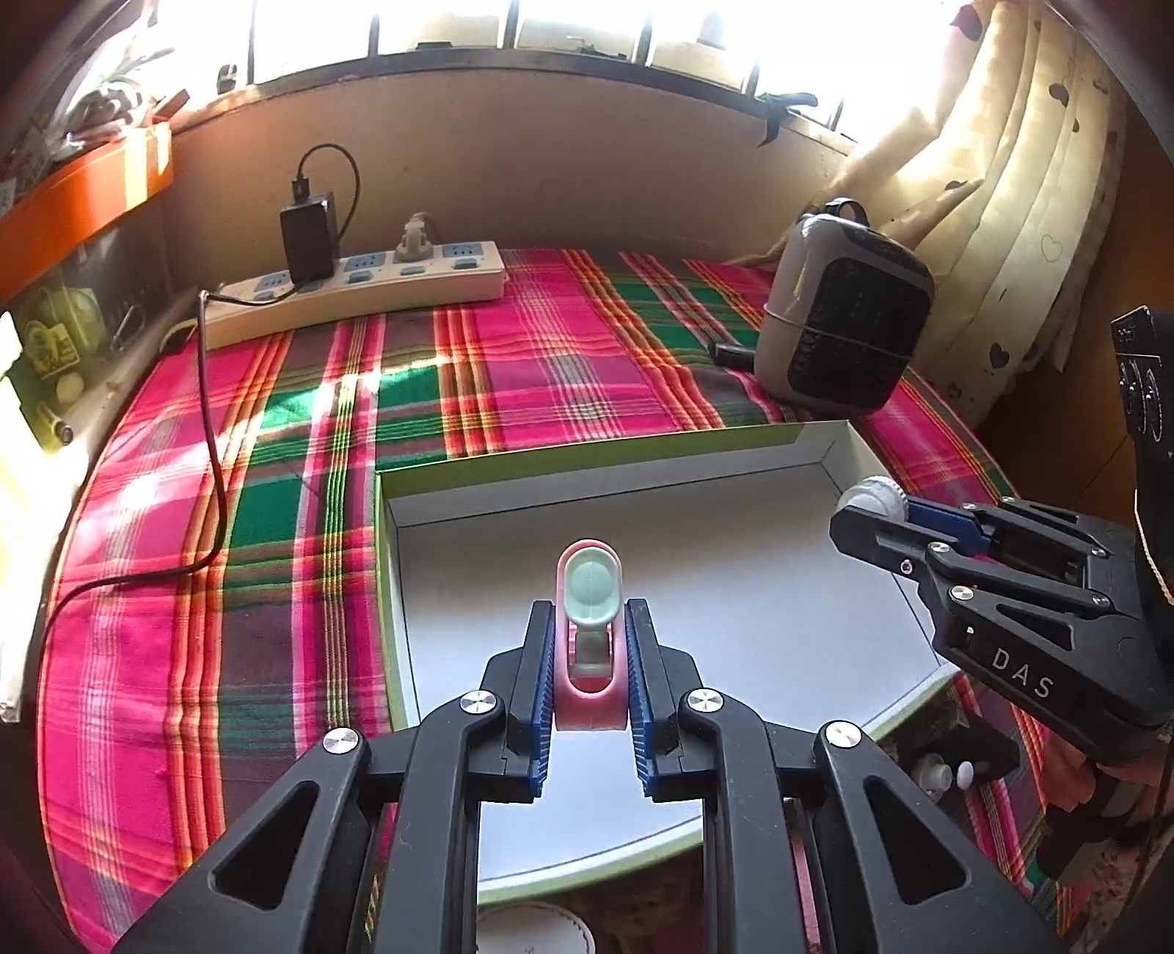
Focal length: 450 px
Question: Where, left or right, would the white tray @ (808, 634) be in a left-right mirrored copy of the picture? Return JSON.
Answer: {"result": "left"}

Question: Would a line sliding down from the top of the photo reach the white power strip before the pink clip? Return JSON.
Answer: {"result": "yes"}

Question: If a fog effect that thickens with distance were added to this image, which of the pink clip or the white power strip would look more washed out? Return JSON.
Answer: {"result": "the white power strip"}

Question: If you rotated this photo by 180 degrees, would the white power strip be the lower of the two, compared with the pink clip? Return JSON.
Answer: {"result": "yes"}

Question: If a second camera were placed far out along the first camera's view direction, facing back at it, which object would it see as more distant, the pink clip or the white power strip? Return JSON.
Answer: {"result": "the pink clip"}

